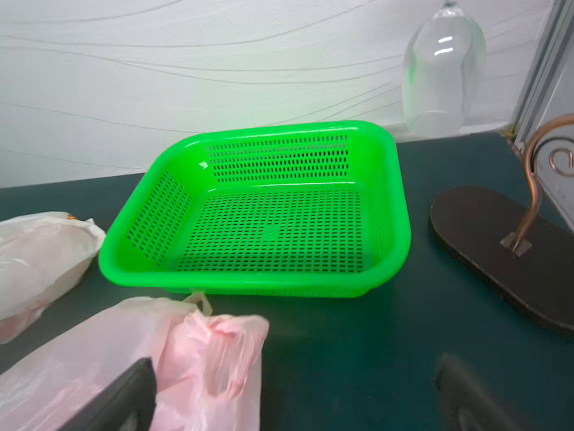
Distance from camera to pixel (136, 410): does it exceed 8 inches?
nope
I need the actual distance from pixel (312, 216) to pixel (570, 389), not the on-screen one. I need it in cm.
34.1 centimetres
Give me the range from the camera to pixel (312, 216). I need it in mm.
473 millimetres
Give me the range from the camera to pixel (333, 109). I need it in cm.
52.5 centimetres
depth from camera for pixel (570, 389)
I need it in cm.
27.8 centimetres
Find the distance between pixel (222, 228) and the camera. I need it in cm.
48.8 centimetres
